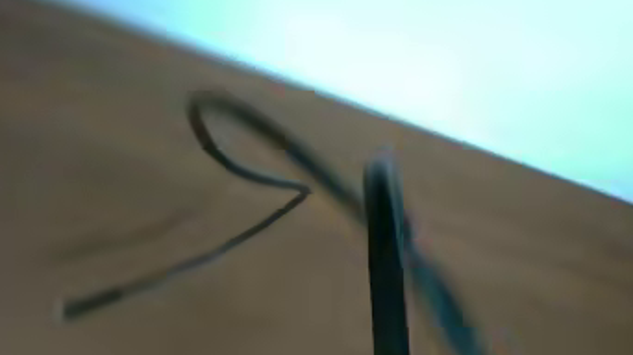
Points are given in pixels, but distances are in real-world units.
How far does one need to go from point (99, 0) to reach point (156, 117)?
0.14 metres

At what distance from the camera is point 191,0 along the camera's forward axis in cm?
60.6

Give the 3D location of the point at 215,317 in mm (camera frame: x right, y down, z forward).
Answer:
(-83, 119, 525)

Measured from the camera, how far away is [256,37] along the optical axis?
61.8 centimetres

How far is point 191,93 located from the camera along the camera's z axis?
25.09 inches

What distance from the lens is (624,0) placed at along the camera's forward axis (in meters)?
0.44

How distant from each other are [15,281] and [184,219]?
140 millimetres

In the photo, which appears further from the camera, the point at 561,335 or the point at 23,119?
the point at 23,119

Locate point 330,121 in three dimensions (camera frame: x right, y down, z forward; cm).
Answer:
(1.7, -5.9, 64.1)

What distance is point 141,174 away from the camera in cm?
58.5

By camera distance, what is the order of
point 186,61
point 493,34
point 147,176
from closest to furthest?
point 493,34 → point 147,176 → point 186,61

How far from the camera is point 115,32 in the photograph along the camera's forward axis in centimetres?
66.3

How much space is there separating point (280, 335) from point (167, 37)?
1.119 ft

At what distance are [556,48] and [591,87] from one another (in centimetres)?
5.6

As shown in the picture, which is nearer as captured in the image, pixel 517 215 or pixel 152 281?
pixel 152 281

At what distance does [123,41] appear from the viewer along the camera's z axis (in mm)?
659

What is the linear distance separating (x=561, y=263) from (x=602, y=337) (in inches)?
3.21

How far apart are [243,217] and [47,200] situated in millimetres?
169

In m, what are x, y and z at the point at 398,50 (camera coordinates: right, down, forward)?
(0.079, -0.120, 0.566)

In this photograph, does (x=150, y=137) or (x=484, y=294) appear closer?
(x=484, y=294)

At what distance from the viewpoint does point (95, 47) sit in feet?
2.14

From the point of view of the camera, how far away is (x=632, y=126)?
541 millimetres

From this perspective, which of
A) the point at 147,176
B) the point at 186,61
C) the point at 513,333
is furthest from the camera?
the point at 186,61
